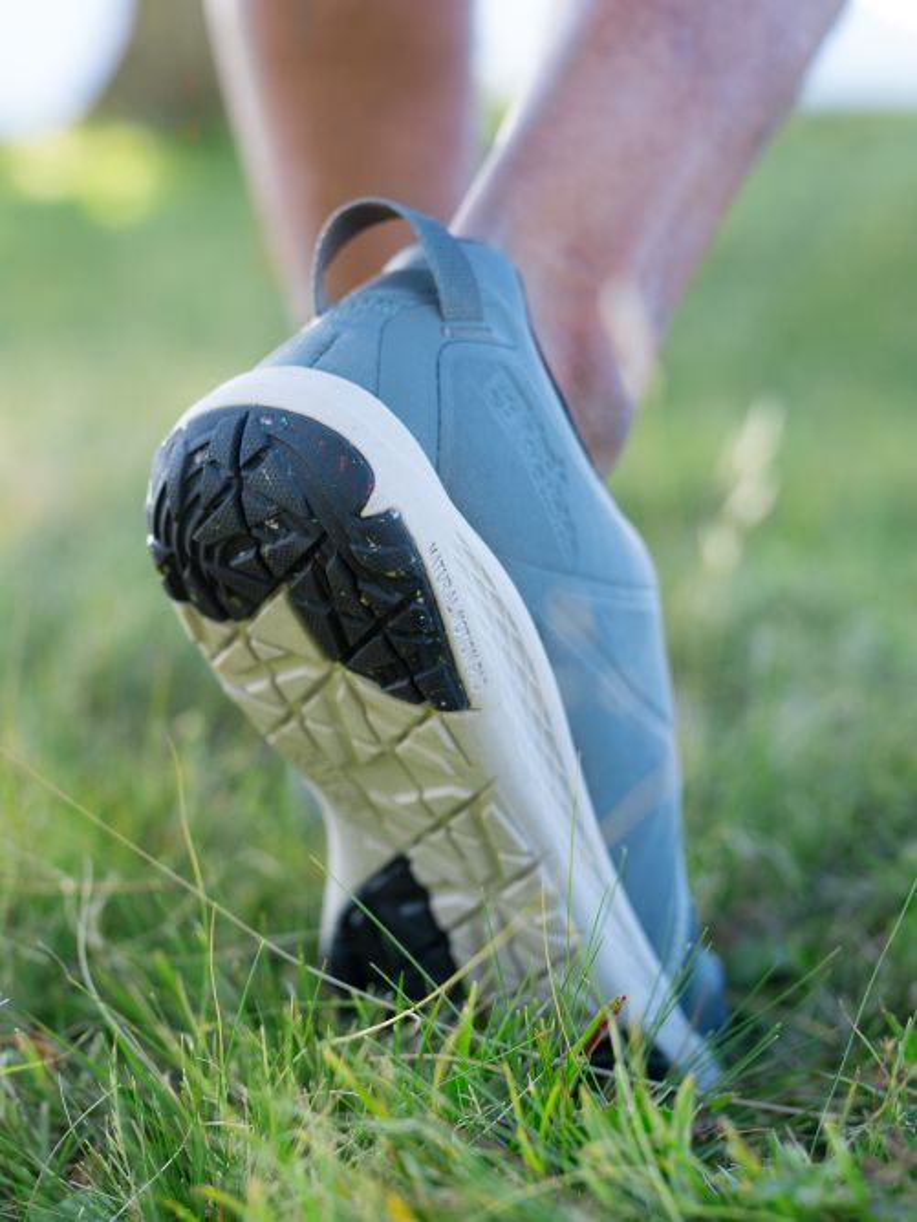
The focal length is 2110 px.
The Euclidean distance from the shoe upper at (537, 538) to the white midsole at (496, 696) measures 4.7 centimetres.
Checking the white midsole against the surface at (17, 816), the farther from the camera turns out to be the surface at (17, 816).
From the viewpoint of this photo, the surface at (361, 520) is 48.8 centimetres away.
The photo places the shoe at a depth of 49.8 centimetres.
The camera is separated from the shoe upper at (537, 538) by 53.4 centimetres.
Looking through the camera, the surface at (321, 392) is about 49.7 centimetres away.
